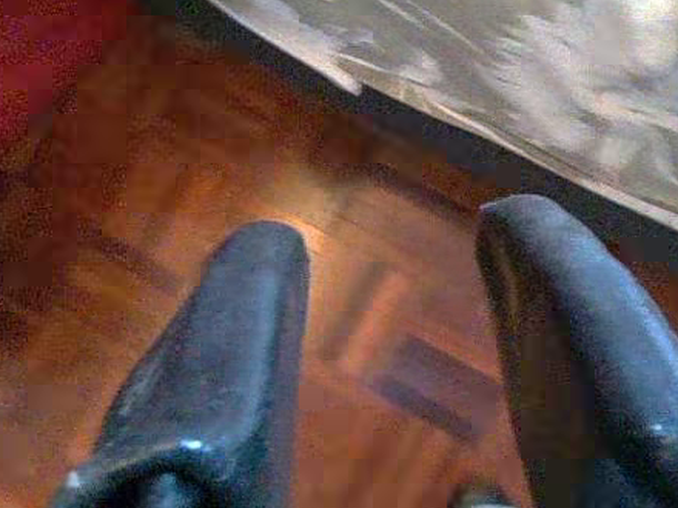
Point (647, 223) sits 46.2 cm from the camera.
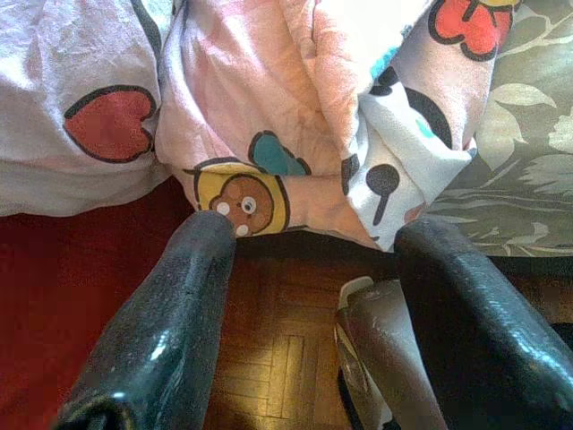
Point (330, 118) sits 17.6 cm from the camera.
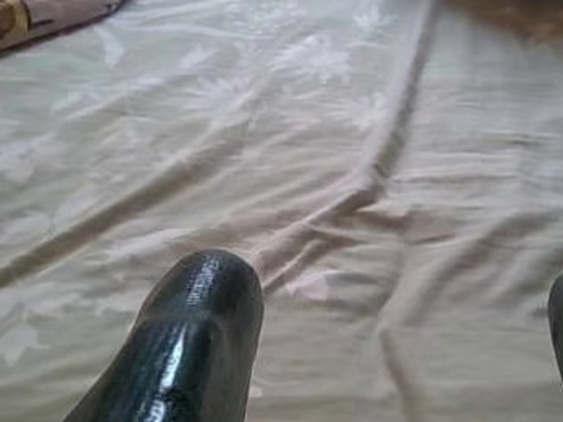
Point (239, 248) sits 43.8 cm from the camera.
